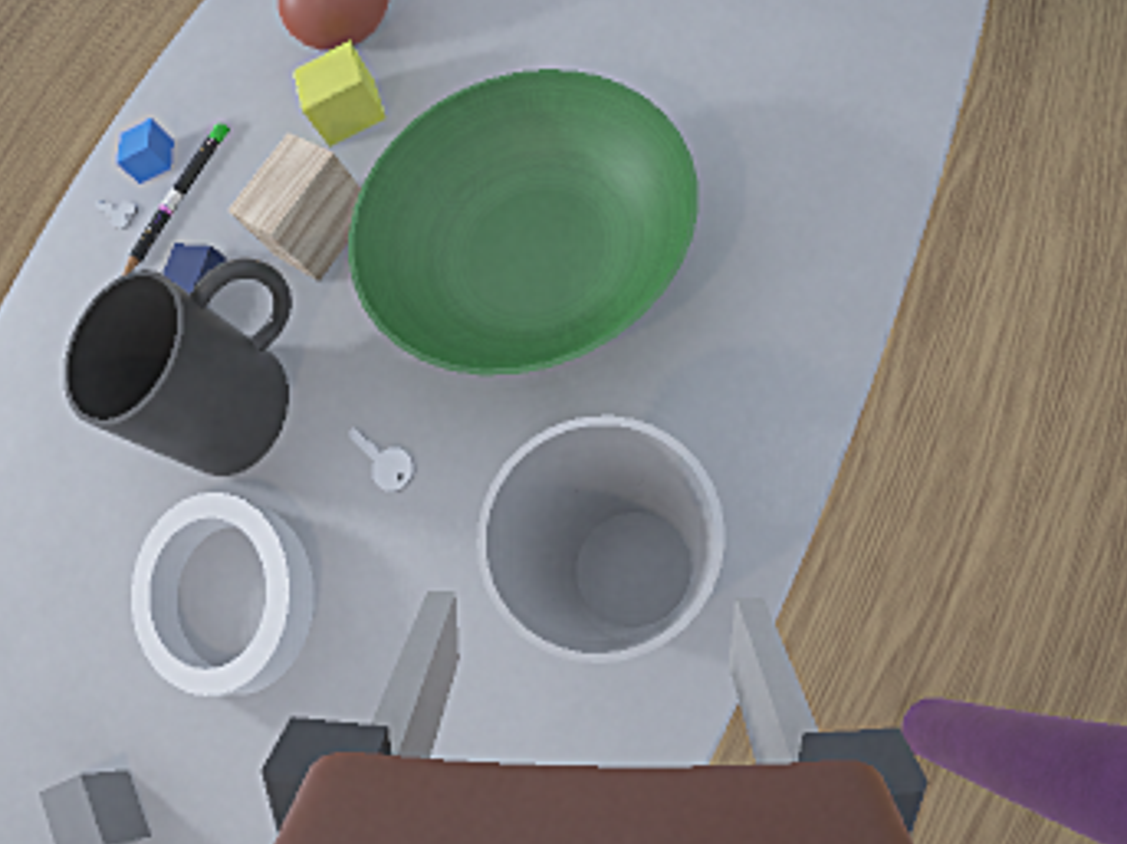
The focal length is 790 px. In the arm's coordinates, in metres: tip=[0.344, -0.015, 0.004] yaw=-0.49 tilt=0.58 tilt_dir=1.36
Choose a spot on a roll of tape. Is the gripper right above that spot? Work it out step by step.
Roll of tape: at (165, 579)
Going straight down, the gripper lands at: (641, 638)
Error right in the image ≈ -0.257 m
Error up in the image ≈ 0.018 m
Image right, in the arm's axes = (cos(yaw), sin(yaw)) = (cos(-0.49), sin(-0.49)) = (0.882, -0.471)
Image up, in the arm's axes = (-sin(yaw), cos(yaw)) = (0.471, 0.882)
Move = error right * image right + error up * image up = -0.257 * (0.882, -0.471) + 0.018 * (0.471, 0.882) = (-0.218, 0.137) m
Goal = tip + move = (0.344, -0.015) + (-0.218, 0.137) = (0.126, 0.122) m
Length of the move = sqrt((-0.218)^2 + 0.137^2) = 0.257 m
Lined up (within 0.02 m)? 0.257 >= 0.02, so no
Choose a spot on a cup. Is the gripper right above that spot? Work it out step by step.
Cup: at (599, 540)
Going straight down, the gripper lands at: (641, 638)
Error right in the image ≈ -0.027 m
Error up in the image ≈ 0.046 m
Image right, in the arm's axes = (cos(yaw), sin(yaw)) = (cos(-0.49), sin(-0.49)) = (0.882, -0.471)
Image up, in the arm's axes = (-sin(yaw), cos(yaw)) = (0.471, 0.882)
Move = error right * image right + error up * image up = -0.027 * (0.882, -0.471) + 0.046 * (0.471, 0.882) = (-0.002, 0.053) m
Goal = tip + move = (0.344, -0.015) + (-0.002, 0.053) = (0.342, 0.038) m
Length of the move = sqrt((-0.002)^2 + 0.053^2) = 0.053 m
Lined up (within 0.02 m)? 0.053 >= 0.02, so no
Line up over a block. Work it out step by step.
Block: at (300, 205)
Going straight down, the gripper lands at: (641, 638)
Error right in the image ≈ -0.177 m
Error up in the image ≈ 0.207 m
Image right, in the arm's axes = (cos(yaw), sin(yaw)) = (cos(-0.49), sin(-0.49)) = (0.882, -0.471)
Image up, in the arm's axes = (-sin(yaw), cos(yaw)) = (0.471, 0.882)
Move = error right * image right + error up * image up = -0.177 * (0.882, -0.471) + 0.207 * (0.471, 0.882) = (-0.059, 0.266) m
Goal = tip + move = (0.344, -0.015) + (-0.059, 0.266) = (0.285, 0.251) m
Length of the move = sqrt((-0.059)^2 + 0.266^2) = 0.272 m
Lined up already (within 0.02 m)? 0.272 >= 0.02, so no
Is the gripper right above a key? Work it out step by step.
Key: at (386, 464)
Going straight down, the gripper lands at: (641, 638)
Error right in the image ≈ -0.133 m
Error up in the image ≈ 0.082 m
Image right, in the arm's axes = (cos(yaw), sin(yaw)) = (cos(-0.49), sin(-0.49)) = (0.882, -0.471)
Image up, in the arm's axes = (-sin(yaw), cos(yaw)) = (0.471, 0.882)
Move = error right * image right + error up * image up = -0.133 * (0.882, -0.471) + 0.082 * (0.471, 0.882) = (-0.079, 0.135) m
Goal = tip + move = (0.344, -0.015) + (-0.079, 0.135) = (0.265, 0.120) m
Length of the move = sqrt((-0.079)^2 + 0.135^2) = 0.156 m
Lined up (within 0.02 m)? 0.156 >= 0.02, so no
